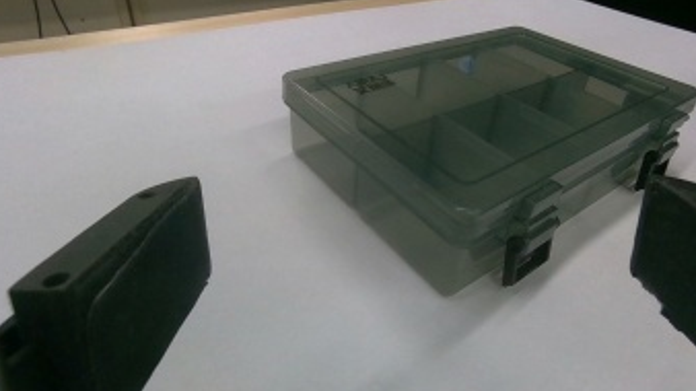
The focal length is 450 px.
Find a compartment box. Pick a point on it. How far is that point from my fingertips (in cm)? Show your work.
Where the fingertips would meet: pixel (413, 194), depth ≈ 11.4 cm
Compartment box: pixel (470, 134), depth ≈ 20.6 cm
Ahead = object depth − fingertip depth = 20.6 − 11.4 = 9.2 cm
Right of the fingertips ≈ 3.4 cm
Down from the fingertips ≈ -2.1 cm
Total distance = √(ahead² + right² + down²) = √(9.2² + 3.4² + (-2.1)²) = 10.0 cm
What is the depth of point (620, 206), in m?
0.240
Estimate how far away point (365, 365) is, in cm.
15.4
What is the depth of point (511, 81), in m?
0.296
